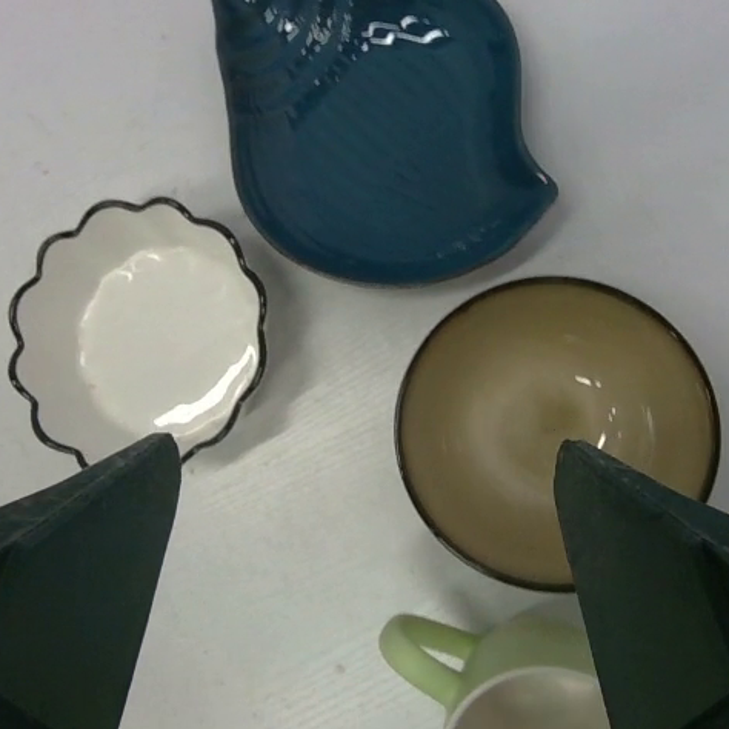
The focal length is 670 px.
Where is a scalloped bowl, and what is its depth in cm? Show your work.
Pixel: (140, 300)
Endpoints: (14, 332), (263, 332)
Size in pixels = 263 - 14 = 249 px
Actual size ≈ 12.9 cm
Depth = focal length × actual size / size in pixels = 670 × 12.9 / 249 = 34.7 cm
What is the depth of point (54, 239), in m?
0.343
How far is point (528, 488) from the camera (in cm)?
32.5
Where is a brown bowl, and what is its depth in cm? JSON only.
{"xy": [552, 365], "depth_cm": 31.3}
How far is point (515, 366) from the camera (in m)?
0.314
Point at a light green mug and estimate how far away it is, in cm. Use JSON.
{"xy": [494, 692], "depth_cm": 25.5}
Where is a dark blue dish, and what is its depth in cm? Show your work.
Pixel: (394, 185)
Endpoints: (231, 143), (523, 143)
Size in pixels = 523 - 231 = 292 px
Actual size ≈ 14.9 cm
Depth = focal length × actual size / size in pixels = 670 × 14.9 / 292 = 34.2 cm
